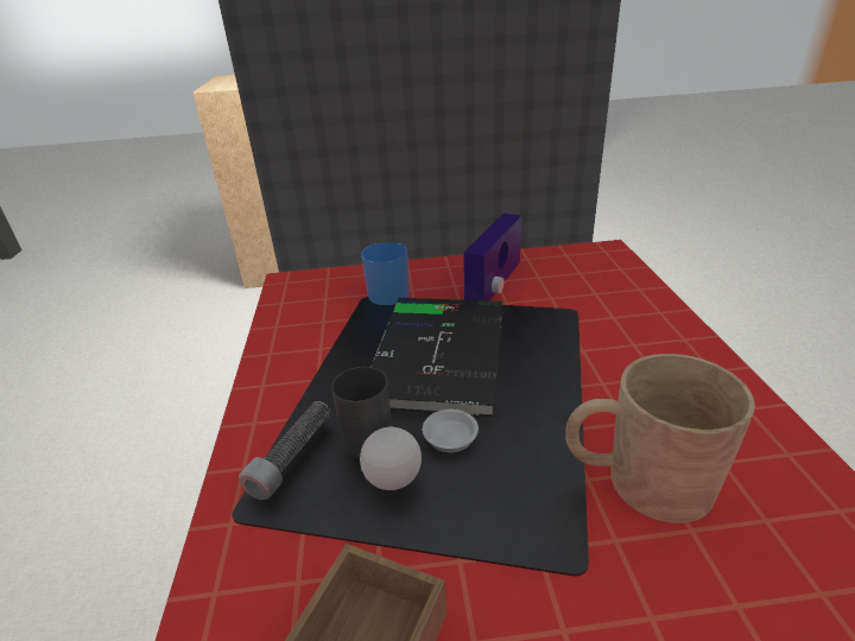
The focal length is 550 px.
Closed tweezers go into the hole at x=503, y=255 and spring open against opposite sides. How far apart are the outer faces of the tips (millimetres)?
36 mm
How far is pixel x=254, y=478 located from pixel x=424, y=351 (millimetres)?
224 mm
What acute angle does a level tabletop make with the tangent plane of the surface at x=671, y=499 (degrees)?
87°
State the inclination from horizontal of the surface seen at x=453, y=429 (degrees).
0°
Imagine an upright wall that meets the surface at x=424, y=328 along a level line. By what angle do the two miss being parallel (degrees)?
90°
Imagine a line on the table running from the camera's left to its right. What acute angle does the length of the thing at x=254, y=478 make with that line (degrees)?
66°
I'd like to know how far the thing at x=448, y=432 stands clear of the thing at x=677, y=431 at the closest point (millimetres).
85 mm
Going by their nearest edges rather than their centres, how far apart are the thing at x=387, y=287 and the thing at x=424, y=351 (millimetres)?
9 mm
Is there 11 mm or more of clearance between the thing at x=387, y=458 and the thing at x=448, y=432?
yes
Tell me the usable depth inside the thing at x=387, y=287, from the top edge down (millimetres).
59 mm
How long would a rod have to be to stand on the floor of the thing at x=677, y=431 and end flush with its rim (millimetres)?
93 mm
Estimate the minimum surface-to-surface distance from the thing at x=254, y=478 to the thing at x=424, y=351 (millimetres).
32 mm
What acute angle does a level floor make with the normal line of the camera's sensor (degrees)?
32°
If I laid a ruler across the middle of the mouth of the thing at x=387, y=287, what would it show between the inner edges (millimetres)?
56 mm
